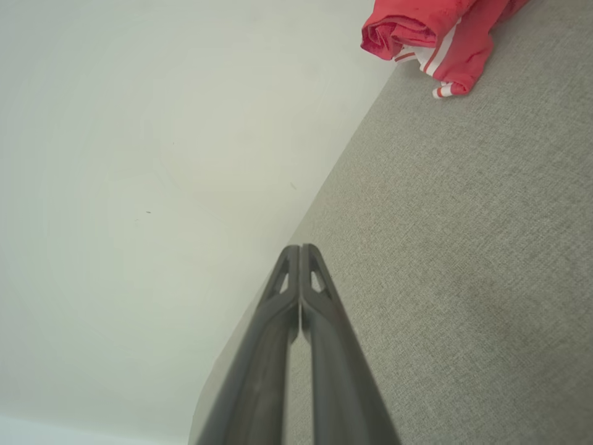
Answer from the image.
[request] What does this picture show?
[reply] A gripper with two closed fingers is held over a grey fabric-like surface beside a pale wall, with a crumpled red and white cloth near the top right.
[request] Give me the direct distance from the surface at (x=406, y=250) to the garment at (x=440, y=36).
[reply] 16.6cm
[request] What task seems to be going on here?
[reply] Possibly picking up or folding cloth
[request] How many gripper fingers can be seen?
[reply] There are two gripper fingers.
